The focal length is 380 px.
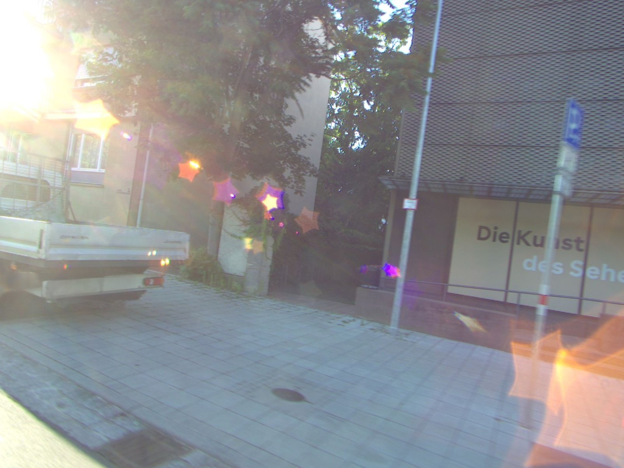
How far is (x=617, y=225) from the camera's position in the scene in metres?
9.07

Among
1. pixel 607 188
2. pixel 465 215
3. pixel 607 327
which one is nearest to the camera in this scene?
pixel 607 327

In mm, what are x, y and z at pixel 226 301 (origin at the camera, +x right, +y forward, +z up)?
(-1856, 8366, -1422)

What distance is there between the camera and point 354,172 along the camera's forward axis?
27.8 meters

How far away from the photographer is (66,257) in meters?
4.40

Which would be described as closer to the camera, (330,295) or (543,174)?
(543,174)

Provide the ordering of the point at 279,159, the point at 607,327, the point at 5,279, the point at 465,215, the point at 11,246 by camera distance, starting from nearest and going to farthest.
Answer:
the point at 11,246 → the point at 5,279 → the point at 607,327 → the point at 465,215 → the point at 279,159

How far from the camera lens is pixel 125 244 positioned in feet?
16.5

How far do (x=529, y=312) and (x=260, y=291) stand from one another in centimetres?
647

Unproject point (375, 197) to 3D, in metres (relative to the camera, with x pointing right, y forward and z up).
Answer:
(5.08, 30.68, 2.75)

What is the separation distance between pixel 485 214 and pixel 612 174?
9.04 feet

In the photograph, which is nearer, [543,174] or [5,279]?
[5,279]

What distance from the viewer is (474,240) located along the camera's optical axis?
1028 centimetres

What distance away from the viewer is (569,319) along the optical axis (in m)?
8.81

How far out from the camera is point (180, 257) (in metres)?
5.89

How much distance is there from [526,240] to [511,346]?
3.87 m

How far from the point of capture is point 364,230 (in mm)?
24817

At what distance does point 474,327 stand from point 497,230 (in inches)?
150

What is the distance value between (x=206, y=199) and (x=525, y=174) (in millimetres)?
10947

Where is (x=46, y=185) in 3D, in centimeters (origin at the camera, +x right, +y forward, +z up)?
(-505, 736, 88)

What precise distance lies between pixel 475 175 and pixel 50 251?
8950 millimetres

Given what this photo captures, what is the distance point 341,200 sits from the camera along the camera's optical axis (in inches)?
1032

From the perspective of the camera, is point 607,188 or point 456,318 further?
point 607,188
